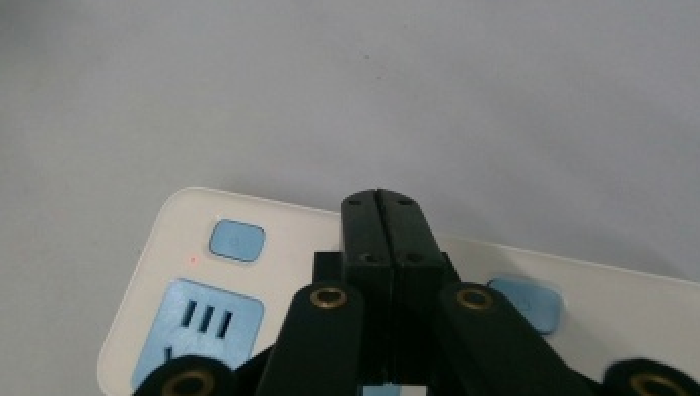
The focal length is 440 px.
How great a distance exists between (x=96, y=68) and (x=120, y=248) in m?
0.11

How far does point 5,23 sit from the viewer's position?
25.6cm

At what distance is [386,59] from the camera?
0.615 ft

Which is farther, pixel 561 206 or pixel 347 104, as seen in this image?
pixel 347 104

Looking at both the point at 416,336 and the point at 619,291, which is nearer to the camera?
the point at 416,336

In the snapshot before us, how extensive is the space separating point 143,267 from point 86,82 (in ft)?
0.44

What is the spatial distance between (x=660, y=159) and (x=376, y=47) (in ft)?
0.37

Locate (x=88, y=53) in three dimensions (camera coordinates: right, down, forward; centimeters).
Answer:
(-14.1, -7.8, 23.0)

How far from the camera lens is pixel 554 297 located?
114mm

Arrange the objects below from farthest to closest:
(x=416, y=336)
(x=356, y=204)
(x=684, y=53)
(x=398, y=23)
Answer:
(x=398, y=23)
(x=684, y=53)
(x=356, y=204)
(x=416, y=336)

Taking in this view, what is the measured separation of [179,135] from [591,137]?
16.6cm

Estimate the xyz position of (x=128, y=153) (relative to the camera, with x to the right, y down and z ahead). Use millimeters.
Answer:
(-102, -21, 198)

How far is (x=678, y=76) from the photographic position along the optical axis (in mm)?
160

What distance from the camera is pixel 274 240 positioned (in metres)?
0.14

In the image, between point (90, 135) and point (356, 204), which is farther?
point (90, 135)

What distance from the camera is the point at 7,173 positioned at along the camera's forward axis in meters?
0.21

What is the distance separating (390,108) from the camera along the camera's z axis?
0.18m

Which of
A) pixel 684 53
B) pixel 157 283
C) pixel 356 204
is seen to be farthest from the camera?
pixel 684 53

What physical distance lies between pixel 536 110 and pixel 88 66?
22.0 cm

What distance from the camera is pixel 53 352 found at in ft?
0.55

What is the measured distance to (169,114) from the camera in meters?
0.20

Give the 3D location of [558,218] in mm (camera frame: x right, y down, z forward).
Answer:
(69, 7, 150)

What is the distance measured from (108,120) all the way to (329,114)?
0.11 metres
